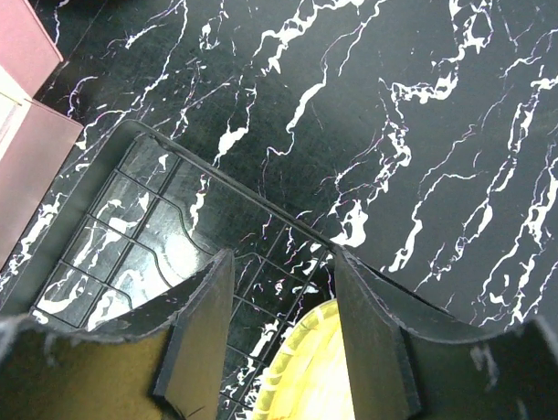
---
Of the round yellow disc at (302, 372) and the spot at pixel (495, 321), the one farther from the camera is the spot at pixel (495, 321).
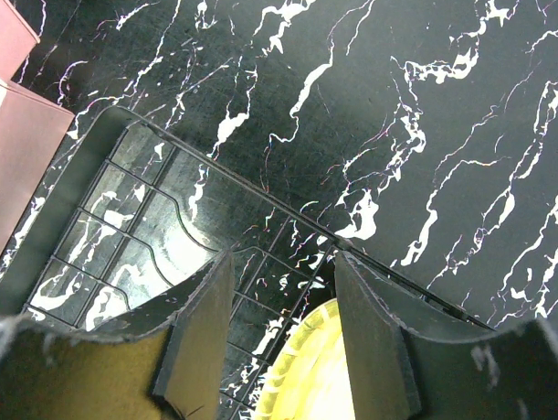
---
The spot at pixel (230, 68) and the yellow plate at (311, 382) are 0.232 metres apart.
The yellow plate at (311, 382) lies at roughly 0.252 metres from the camera.
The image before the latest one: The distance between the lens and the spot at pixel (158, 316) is 0.081 metres.
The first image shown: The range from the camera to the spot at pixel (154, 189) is 0.274 metres.
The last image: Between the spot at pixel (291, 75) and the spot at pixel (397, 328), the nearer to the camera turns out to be the spot at pixel (397, 328).
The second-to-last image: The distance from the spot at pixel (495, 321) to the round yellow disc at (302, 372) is 0.204 metres.
